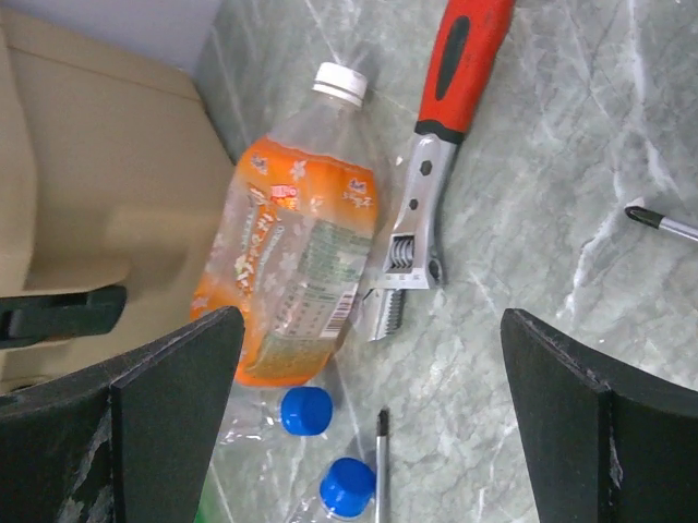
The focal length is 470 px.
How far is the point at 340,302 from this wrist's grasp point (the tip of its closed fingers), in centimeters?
12.5

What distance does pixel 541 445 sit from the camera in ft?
0.354

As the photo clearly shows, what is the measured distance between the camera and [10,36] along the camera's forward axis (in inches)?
13.11

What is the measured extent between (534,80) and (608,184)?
0.205ft

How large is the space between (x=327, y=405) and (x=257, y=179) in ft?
0.481

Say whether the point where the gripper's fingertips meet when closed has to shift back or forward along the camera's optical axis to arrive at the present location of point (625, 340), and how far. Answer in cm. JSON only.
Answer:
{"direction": "forward", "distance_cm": 3.6}

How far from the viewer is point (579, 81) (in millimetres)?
200

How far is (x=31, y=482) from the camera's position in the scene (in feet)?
0.219

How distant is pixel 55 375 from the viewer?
39.2cm

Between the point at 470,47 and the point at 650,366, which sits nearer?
the point at 650,366

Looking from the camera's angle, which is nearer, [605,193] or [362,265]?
[605,193]

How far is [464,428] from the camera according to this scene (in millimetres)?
244

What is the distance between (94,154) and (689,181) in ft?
1.041

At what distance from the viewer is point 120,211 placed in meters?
0.295

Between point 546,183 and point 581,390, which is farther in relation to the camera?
point 546,183

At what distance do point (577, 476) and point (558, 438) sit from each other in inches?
0.43

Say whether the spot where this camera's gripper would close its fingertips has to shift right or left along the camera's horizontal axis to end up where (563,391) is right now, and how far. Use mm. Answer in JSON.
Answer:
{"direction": "right", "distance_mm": 36}

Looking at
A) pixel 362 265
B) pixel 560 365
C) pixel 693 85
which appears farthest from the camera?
pixel 362 265

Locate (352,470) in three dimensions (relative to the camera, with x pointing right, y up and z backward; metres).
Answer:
(0.003, -0.124, -0.281)

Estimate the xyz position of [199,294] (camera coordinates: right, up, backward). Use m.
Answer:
(-0.104, -0.023, -0.340)

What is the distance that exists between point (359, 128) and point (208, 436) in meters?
0.212

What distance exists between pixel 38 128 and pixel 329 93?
0.170 meters

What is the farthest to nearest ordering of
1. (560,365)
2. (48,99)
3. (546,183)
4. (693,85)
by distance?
1. (48,99)
2. (546,183)
3. (693,85)
4. (560,365)

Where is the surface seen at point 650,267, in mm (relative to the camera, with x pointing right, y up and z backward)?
(121, -2, -179)

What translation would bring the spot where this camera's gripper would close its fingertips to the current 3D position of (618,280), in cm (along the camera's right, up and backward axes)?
(10.5, 1.0, -3.8)

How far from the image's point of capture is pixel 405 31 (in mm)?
275

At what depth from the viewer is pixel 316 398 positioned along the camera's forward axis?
0.299m
